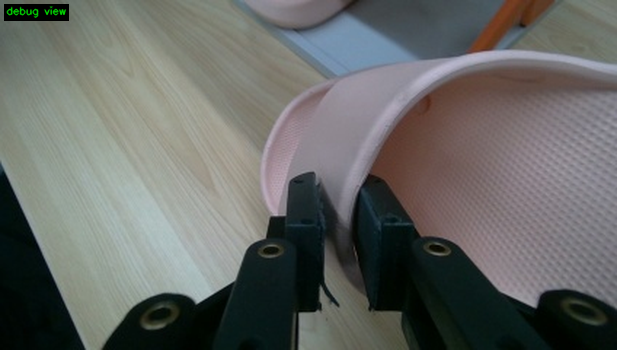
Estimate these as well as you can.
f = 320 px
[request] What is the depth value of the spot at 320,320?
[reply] 194 mm from the camera.
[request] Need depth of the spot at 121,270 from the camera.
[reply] Depth: 215 mm.
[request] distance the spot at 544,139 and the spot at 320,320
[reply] Approximately 151 mm.
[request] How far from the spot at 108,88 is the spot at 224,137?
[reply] 126 mm
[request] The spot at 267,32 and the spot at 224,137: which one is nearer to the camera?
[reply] The spot at 224,137 is closest.
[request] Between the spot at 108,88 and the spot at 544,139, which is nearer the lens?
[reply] The spot at 544,139 is the nearer one.
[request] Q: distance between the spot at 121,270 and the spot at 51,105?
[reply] approx 172 mm
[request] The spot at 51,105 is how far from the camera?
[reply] Depth: 277 mm.
